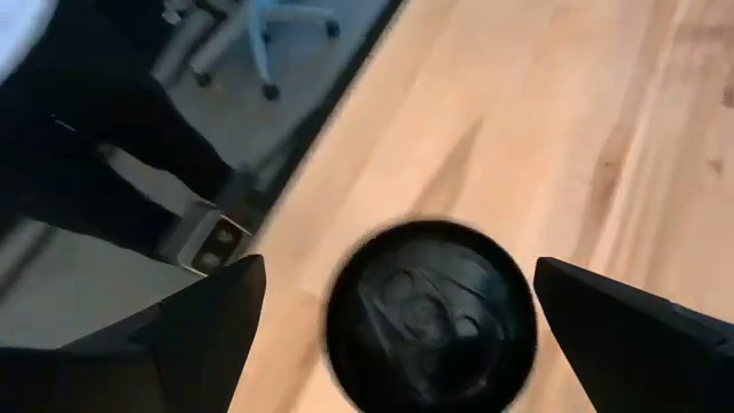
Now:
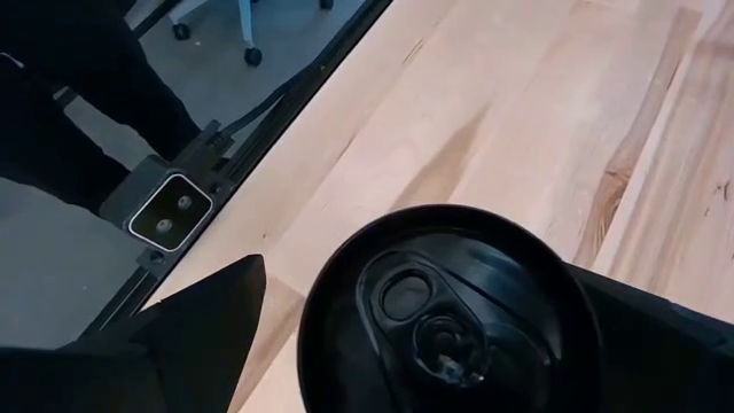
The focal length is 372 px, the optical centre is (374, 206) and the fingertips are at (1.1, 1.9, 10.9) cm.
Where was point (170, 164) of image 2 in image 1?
[213, 206]
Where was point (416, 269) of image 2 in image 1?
[408, 269]
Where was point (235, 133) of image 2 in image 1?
[262, 170]
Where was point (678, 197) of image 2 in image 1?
[671, 179]
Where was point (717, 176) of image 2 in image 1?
[707, 154]
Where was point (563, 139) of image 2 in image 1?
[556, 137]
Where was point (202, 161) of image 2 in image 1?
[237, 198]
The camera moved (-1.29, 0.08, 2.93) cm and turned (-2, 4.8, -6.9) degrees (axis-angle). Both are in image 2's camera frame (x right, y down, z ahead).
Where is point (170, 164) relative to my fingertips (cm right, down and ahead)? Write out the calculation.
In image 1: (213, 206)
Lens distortion: small
Corrected for the turn = (213, 206) rotated by (2, -4.8, 6.9) degrees = (176, 171)
Disparity in y = 171 − 164 = 7 px, too small to triangulate
Depth ≈ 22.1 cm
Right of the camera = (x − centre x) × depth / focal length = (170 − 374) × 22.1 / 372 = -12.1 cm
Down from the camera = (y − centre y) × depth / focal length = (164 − 206) × 22.1 / 372 = -2.5 cm
Offset = (right, down, depth) − fingertips = (-12.1, -2.5, 22.1) − (1.1, 1.9, 10.9) = (-13.2, -4.4, 11.2) cm
Is that point where the fingertips would close? no
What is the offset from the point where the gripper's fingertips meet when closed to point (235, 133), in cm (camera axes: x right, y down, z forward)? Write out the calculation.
In image 1: (262, 170)
Lens distortion: small
Corrected for the turn = (262, 170) rotated by (2, -4.8, 6.9) degrees = (233, 140)
Disparity in y = 140 − 133 = 7 px, too small to triangulate
Depth ≈ 27.2 cm
Right of the camera = (x − centre x) × depth / focal length = (235 − 374) × 27.2 / 372 = -10.2 cm
Down from the camera = (y − centre y) × depth / focal length = (133 − 206) × 27.2 / 372 = -5.3 cm
Offset = (right, down, depth) − fingertips = (-10.2, -5.3, 27.2) − (1.1, 1.9, 10.9) = (-11.3, -7.2, 16.3) cm
Is that point where the fingertips would close? no
